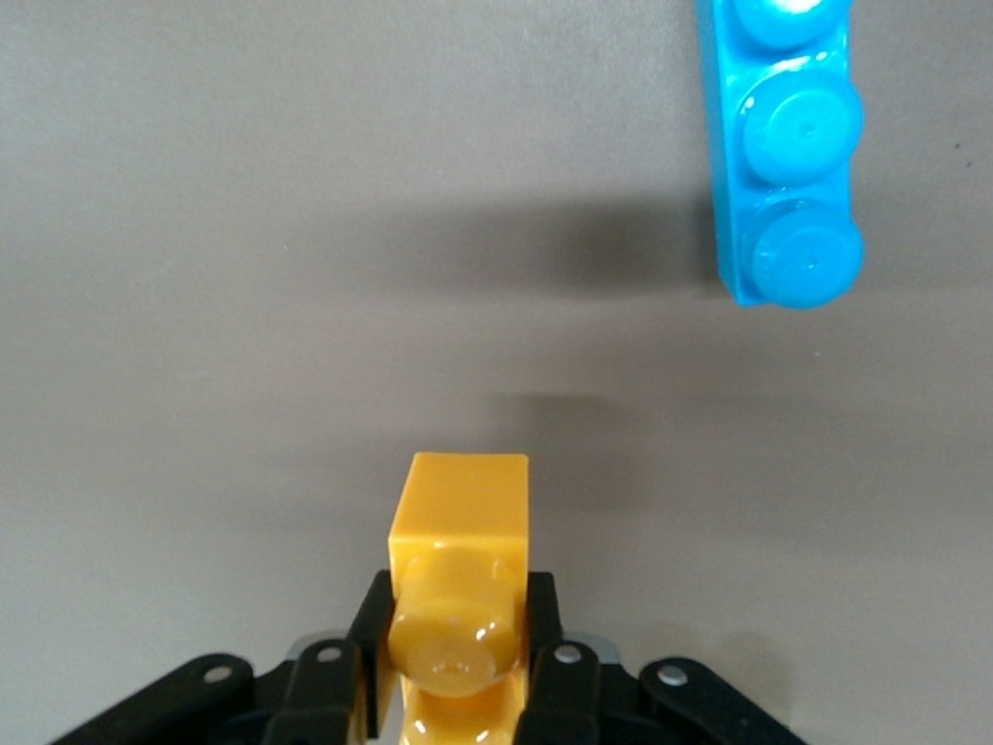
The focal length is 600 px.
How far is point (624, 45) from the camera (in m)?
0.188
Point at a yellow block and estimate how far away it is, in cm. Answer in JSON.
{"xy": [460, 523], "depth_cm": 13.8}
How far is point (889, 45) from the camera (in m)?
0.176
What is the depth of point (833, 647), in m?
0.263
